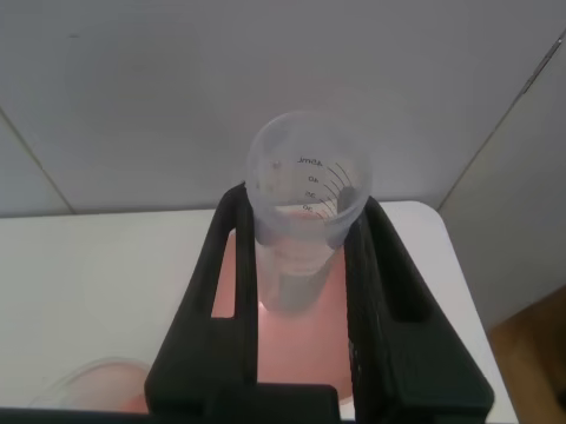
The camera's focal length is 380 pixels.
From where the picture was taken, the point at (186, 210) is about 40.1 cm away.
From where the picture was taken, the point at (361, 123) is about 32.0 cm away.
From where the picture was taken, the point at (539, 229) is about 52.5 cm away.
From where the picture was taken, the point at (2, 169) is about 32.6 cm away.
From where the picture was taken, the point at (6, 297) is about 33.2 cm away.
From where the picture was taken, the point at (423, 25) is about 25.3 cm away.
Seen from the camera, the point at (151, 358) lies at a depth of 31.2 cm.
